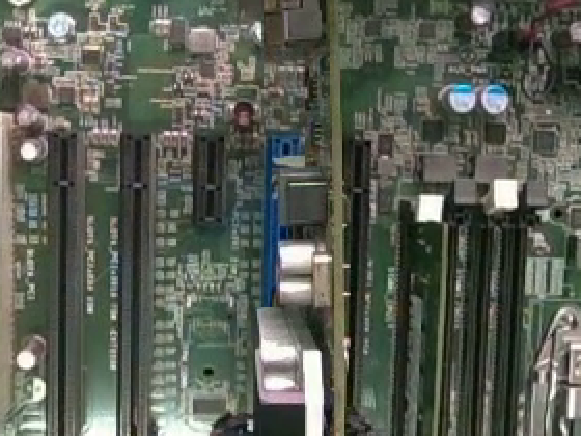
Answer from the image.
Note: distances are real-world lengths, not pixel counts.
The direct distance between the spot at (194, 52) and the spot at (216, 167) works out to 3.4 cm.
The spot at (194, 52) appears at a camera distance of 23.1 cm.
The z-distance from the camera to the spot at (77, 90) is 23.0 cm.
